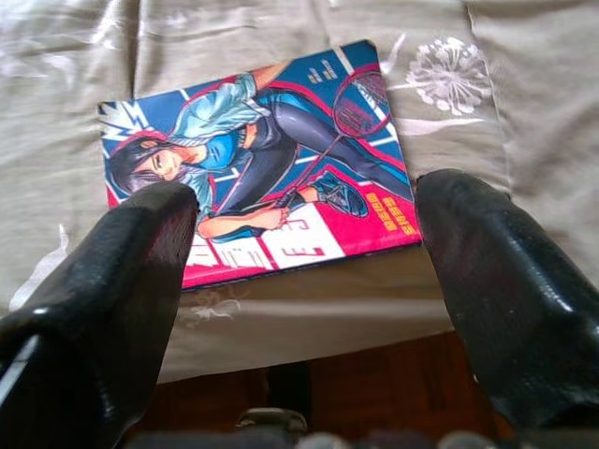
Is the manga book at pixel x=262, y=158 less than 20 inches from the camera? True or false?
True.
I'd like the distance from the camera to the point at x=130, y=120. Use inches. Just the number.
11.0
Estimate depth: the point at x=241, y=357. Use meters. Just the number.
0.271
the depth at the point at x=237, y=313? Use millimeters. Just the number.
256
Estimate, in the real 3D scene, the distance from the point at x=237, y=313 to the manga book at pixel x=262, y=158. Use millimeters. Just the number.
109
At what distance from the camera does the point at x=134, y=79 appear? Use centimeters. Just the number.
29.4
